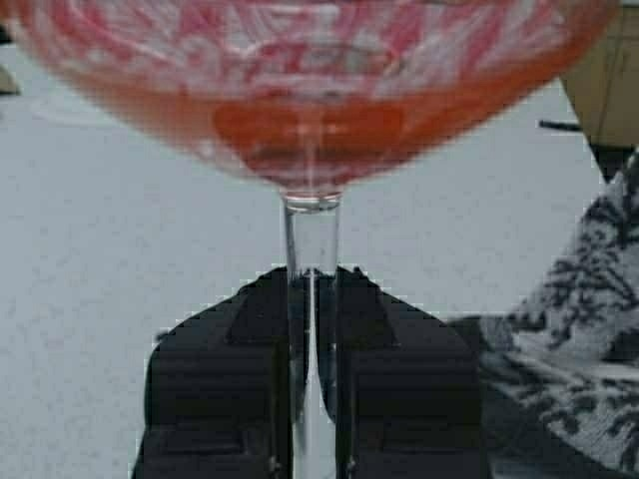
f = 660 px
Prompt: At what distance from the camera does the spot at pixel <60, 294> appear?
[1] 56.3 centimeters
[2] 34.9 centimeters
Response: 2

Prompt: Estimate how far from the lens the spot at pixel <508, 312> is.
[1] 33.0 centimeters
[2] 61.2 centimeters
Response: 1

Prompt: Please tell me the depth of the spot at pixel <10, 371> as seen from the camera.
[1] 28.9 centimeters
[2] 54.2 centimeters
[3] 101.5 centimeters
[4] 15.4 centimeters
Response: 1

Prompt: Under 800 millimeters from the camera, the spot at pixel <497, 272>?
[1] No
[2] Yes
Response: 2

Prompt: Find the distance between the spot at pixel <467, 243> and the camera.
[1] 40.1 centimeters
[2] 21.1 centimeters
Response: 1

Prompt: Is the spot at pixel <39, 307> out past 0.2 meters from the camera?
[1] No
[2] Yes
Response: 2

